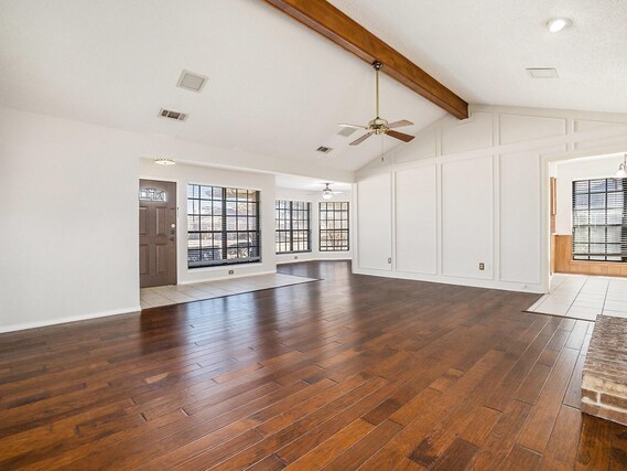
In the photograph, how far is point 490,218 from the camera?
18.7 ft

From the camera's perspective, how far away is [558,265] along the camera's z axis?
7.75 m

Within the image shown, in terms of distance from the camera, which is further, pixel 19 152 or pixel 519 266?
pixel 519 266

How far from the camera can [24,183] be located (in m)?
3.90

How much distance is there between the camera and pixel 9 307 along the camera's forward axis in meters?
3.81

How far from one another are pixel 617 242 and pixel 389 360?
780 cm

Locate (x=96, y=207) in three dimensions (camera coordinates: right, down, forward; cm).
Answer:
(-278, -35, 434)

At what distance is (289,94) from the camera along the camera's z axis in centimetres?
452

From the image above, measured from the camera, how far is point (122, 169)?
4.55 meters

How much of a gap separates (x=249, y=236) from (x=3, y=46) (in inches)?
212

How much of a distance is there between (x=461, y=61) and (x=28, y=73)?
187 inches

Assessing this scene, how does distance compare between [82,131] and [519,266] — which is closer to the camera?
[82,131]

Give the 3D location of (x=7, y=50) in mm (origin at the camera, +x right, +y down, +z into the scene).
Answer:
(-2806, -1700, 3139)

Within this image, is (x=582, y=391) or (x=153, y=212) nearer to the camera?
(x=582, y=391)

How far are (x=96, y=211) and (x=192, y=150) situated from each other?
5.24 ft

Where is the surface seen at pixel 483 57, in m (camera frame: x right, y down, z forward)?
(1.97, -2.05, 3.74)

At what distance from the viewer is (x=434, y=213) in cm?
644

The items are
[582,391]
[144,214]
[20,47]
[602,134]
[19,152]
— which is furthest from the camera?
[144,214]

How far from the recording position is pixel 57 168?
161 inches

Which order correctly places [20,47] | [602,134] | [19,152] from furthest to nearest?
[602,134]
[19,152]
[20,47]

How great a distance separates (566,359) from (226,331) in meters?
3.19

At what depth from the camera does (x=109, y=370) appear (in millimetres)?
2698

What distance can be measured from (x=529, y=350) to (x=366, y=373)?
158cm
